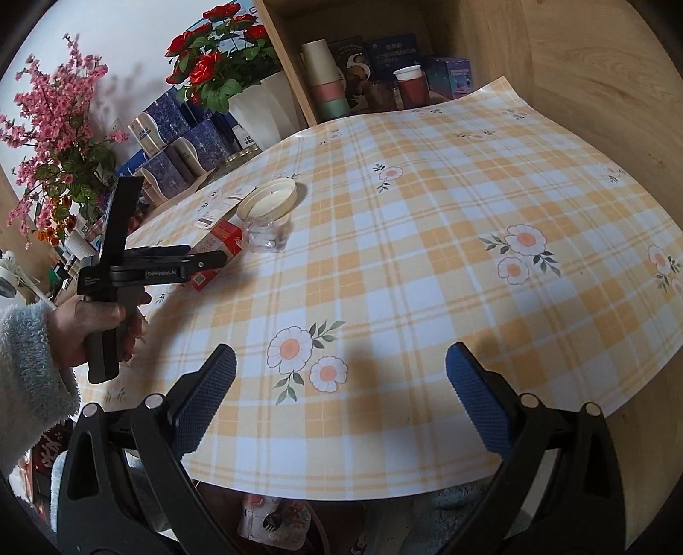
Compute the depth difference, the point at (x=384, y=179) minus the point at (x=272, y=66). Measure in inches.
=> -4.4
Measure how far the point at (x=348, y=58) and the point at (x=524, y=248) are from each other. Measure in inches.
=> 25.9
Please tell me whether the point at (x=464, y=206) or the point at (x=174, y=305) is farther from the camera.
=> point at (x=174, y=305)
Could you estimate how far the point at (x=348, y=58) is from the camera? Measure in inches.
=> 20.5
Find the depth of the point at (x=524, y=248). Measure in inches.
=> 7.0
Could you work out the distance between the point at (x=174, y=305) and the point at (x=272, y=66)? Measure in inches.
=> 19.6
